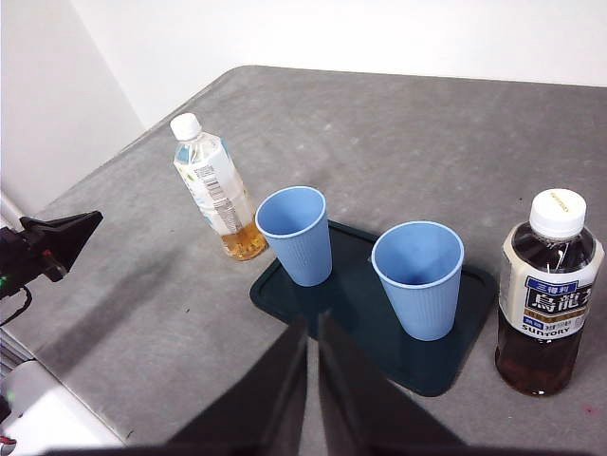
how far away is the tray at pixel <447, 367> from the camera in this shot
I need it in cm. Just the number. 42.1
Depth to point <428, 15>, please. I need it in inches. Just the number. 29.0
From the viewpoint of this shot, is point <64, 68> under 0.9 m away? No
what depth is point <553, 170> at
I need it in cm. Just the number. 57.2
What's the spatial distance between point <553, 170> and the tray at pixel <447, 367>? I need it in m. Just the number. 0.322
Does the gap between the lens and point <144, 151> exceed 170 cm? No
